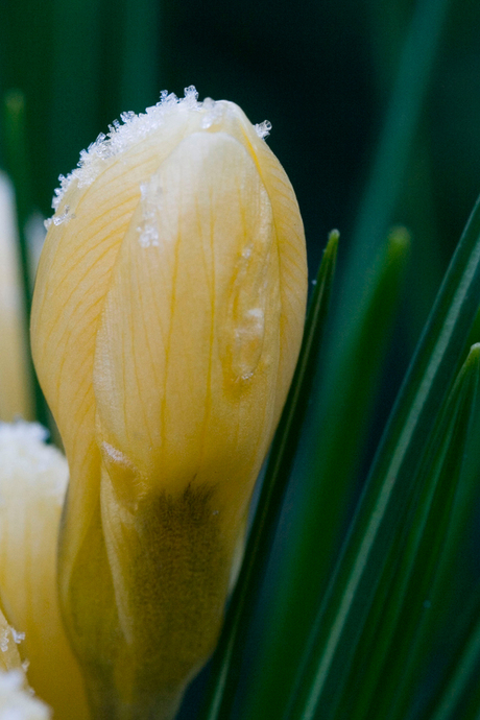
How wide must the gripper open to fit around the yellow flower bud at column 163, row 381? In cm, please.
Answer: 1.3
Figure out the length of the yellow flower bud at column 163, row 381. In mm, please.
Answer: 34
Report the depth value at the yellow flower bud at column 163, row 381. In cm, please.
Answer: 6.3
